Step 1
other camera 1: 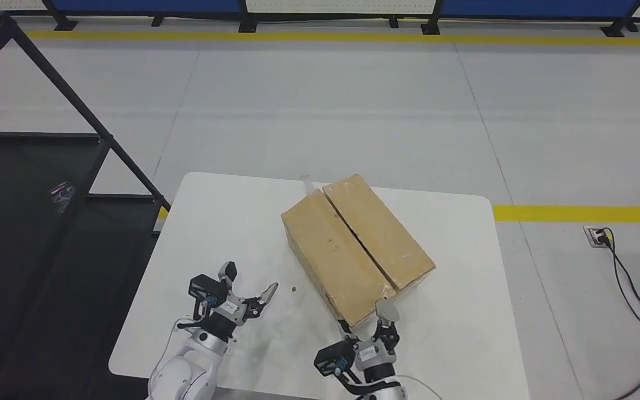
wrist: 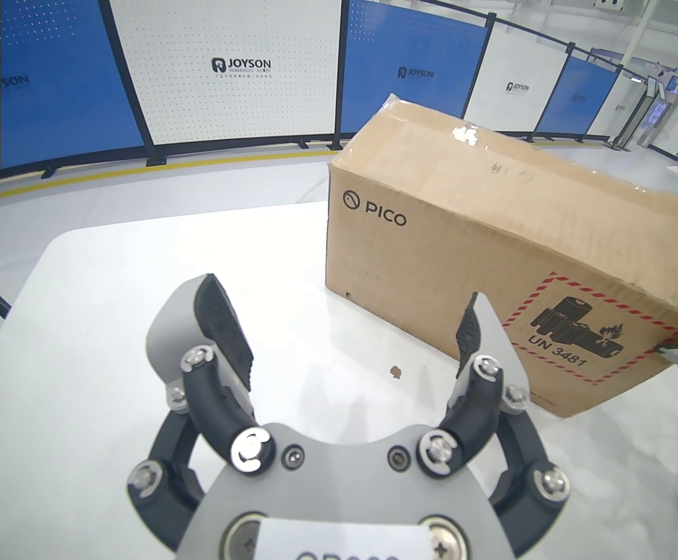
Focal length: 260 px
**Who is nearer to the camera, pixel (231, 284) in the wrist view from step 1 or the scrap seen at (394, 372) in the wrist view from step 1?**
the scrap seen at (394, 372) in the wrist view from step 1

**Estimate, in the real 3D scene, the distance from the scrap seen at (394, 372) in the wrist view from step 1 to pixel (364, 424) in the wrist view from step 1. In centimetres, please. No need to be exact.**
6 cm

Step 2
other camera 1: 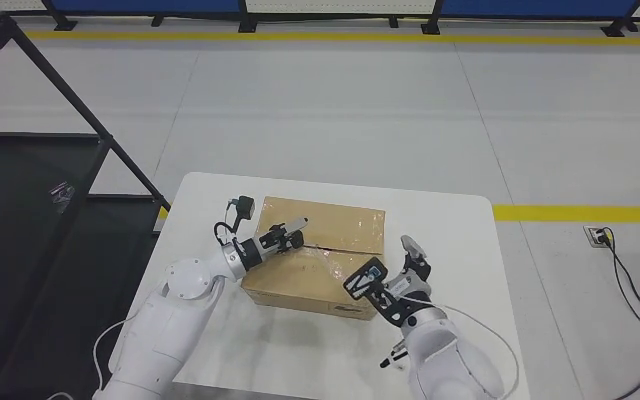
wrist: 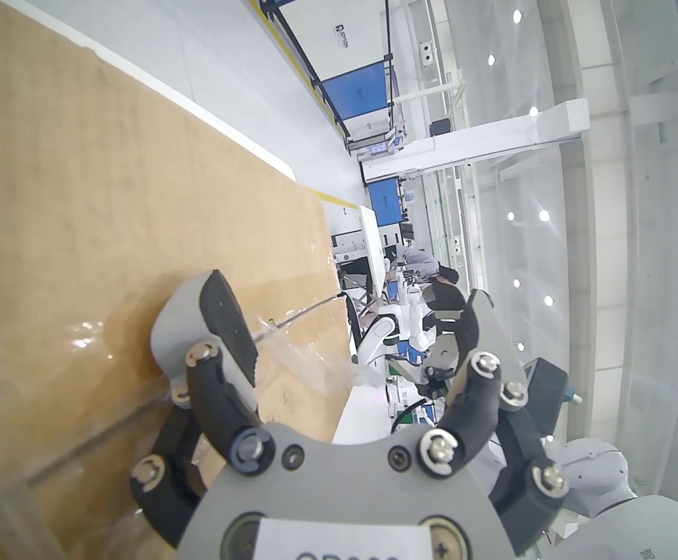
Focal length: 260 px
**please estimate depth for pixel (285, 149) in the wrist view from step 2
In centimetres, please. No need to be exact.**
229 cm

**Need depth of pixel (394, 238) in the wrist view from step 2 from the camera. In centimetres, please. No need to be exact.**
306 cm

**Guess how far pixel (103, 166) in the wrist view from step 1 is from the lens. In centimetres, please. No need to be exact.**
176 cm

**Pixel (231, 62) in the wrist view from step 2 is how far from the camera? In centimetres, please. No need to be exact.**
158 cm

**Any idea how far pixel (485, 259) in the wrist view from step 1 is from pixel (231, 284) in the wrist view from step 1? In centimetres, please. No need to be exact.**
29 cm

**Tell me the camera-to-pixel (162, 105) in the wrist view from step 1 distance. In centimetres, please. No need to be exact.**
168 cm

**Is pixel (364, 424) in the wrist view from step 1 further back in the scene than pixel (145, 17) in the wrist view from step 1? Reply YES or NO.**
NO

